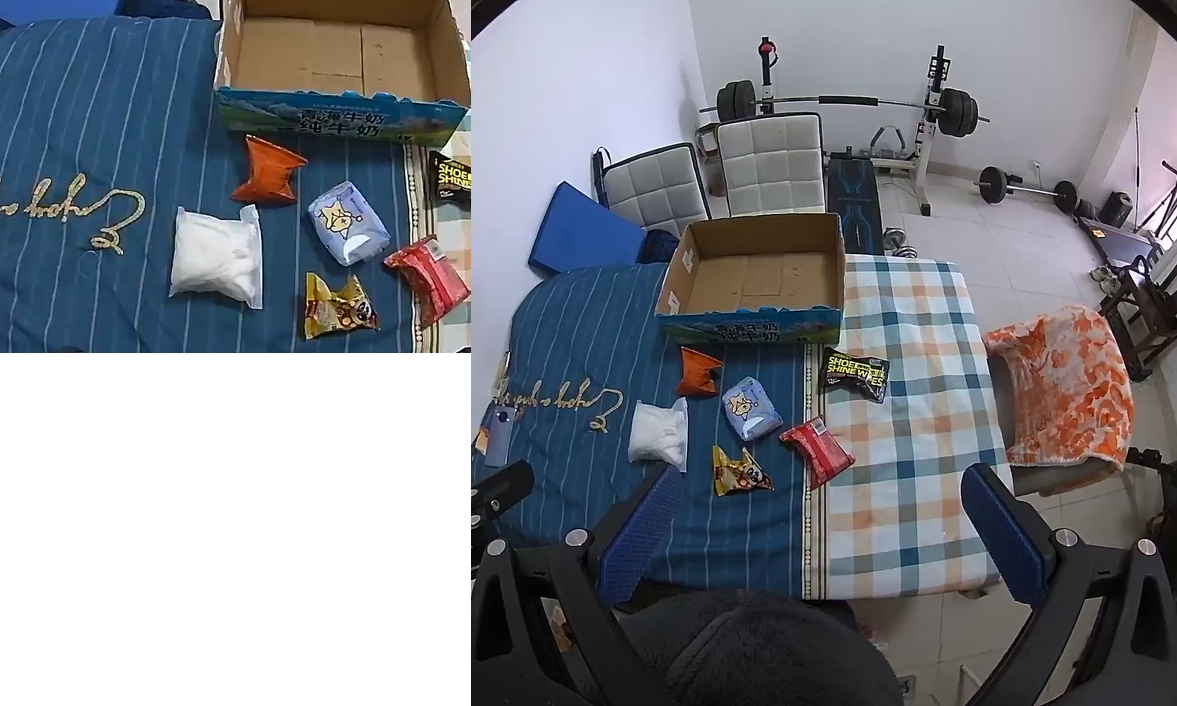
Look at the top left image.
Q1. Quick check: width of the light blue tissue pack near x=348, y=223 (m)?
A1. Maybe 0.076 m.

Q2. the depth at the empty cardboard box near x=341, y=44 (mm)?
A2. The empty cardboard box near x=341, y=44 sits about 645 mm away.

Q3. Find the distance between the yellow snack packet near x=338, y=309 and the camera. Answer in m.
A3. 0.475 m from the camera.

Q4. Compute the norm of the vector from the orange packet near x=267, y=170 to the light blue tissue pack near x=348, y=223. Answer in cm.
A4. 12.1 cm

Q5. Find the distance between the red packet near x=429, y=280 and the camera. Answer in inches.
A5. I'd say 19.3 in.

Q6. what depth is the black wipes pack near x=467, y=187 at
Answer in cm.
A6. About 54.0 cm.

